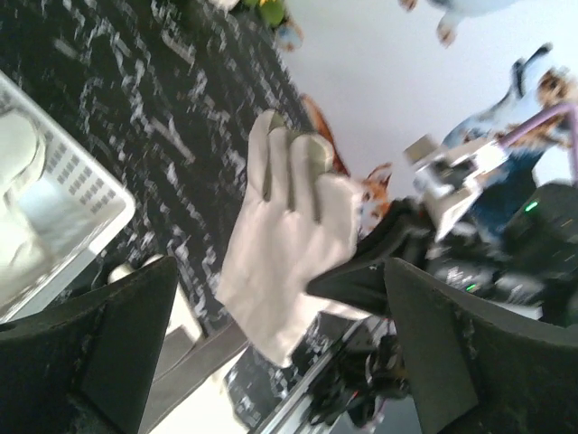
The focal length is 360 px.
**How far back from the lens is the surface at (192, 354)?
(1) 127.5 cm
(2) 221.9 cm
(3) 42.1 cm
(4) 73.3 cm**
3

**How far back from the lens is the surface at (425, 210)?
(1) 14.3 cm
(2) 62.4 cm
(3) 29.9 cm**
3

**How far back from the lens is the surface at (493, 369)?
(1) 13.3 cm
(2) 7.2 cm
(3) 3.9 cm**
2

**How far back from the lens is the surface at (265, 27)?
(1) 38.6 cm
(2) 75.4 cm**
2

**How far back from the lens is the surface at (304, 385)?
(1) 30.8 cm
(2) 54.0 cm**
2

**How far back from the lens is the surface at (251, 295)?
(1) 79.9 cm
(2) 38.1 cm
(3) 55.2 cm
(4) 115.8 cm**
2

